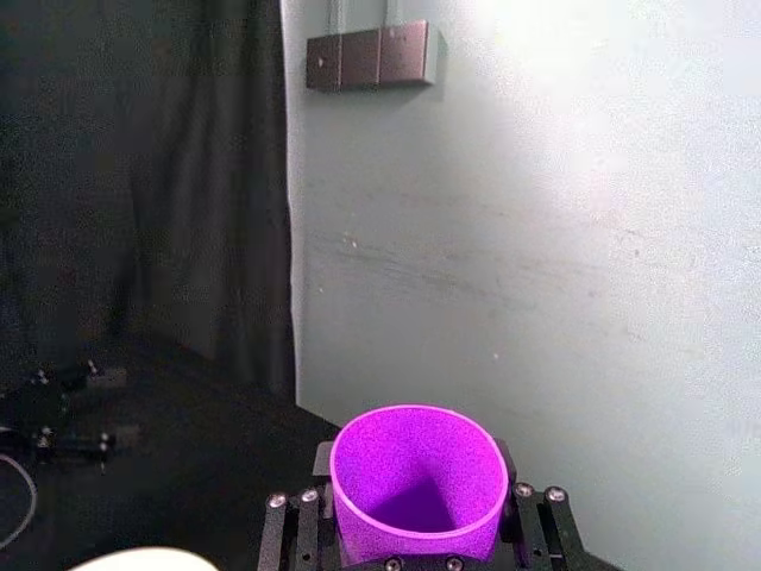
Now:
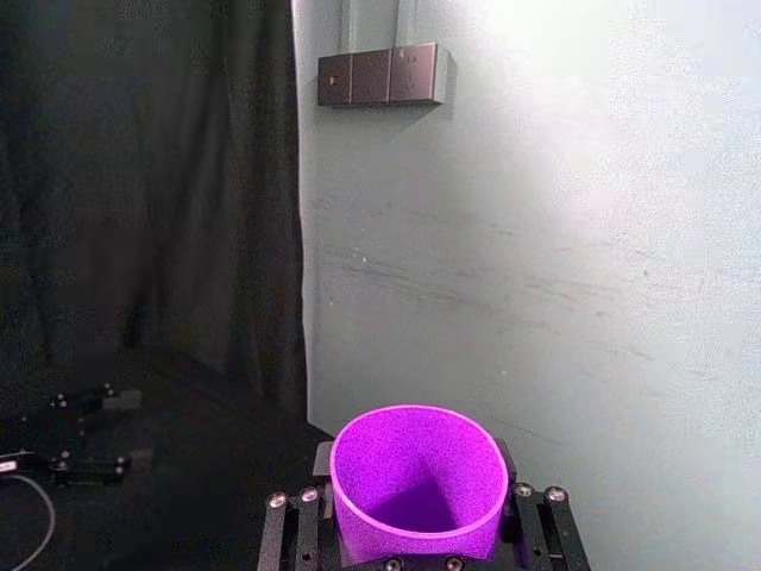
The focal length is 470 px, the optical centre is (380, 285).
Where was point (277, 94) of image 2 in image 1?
[265, 76]
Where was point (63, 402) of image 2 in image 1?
[44, 379]
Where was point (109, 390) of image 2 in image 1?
[93, 368]
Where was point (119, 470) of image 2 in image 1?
[103, 447]
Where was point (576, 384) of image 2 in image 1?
[567, 366]
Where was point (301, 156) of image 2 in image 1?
[289, 140]
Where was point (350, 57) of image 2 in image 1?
[339, 38]
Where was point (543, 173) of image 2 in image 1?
[535, 153]
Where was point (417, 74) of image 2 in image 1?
[408, 53]
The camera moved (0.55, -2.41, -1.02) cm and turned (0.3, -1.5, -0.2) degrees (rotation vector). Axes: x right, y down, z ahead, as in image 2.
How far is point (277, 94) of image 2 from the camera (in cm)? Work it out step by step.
In image 1: (265, 76)
Lens distortion: small
With the camera's turn undone = (265, 76) rotated by (-0.3, 1.5, 0.2) degrees = (279, 80)
Disparity in y = 80 - 94 = -14 px
Pixels from centre = 80 - 285 = -205 px
Depth = (focal length * move down - pixels from centre * move ahead) / disparity = (470 * (-2.41) - (-205) * (-1.02)) / (-14) = (-1132.7 - 209.1) / (-14) = -1341.8 / (-14) = 95.8 cm
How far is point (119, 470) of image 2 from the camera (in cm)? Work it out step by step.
In image 1: (103, 447)
Lens distortion: small
With the camera's turn undone = (103, 447) rotated by (-0.3, 1.5, 0.2) degrees = (118, 446)
Disparity in y = 446 - 470 = -24 px
Pixels from centre = 446 - 285 = 161 px
Depth = (focal length * move down - pixels from centre * move ahead) / disparity = (470 * (-2.41) - 161 * (-1.02)) / (-24) = (-1132.7 - (-164.22)) / (-24) = -968.48 / (-24) = 40.4 cm
